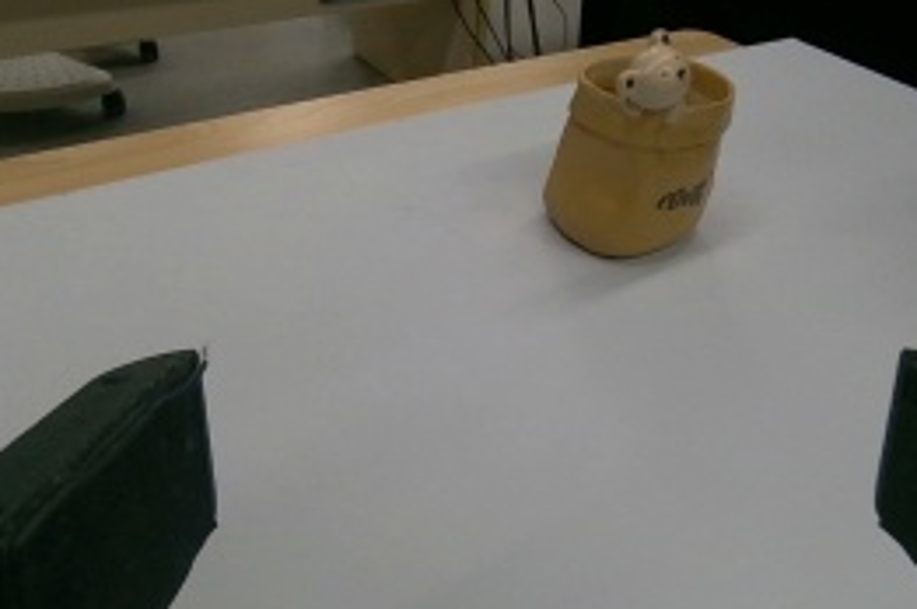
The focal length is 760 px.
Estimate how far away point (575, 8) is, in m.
1.919
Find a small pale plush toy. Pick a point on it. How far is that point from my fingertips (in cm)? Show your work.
Where the fingertips would meet: pixel (531, 389), depth ≈ 11.4 cm
Small pale plush toy: pixel (652, 85), depth ≈ 31.9 cm
Ahead = object depth - fingertip depth = 31.9 - 11.4 = 20.5 cm
Right of the fingertips ≈ 6.9 cm
Down from the fingertips ≈ -11.4 cm
Distance = √(ahead² + right² + down²) = √(20.5² + 6.9² + (-11.4)²) = 24.5 cm
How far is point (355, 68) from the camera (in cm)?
215.3
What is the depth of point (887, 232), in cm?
42.2
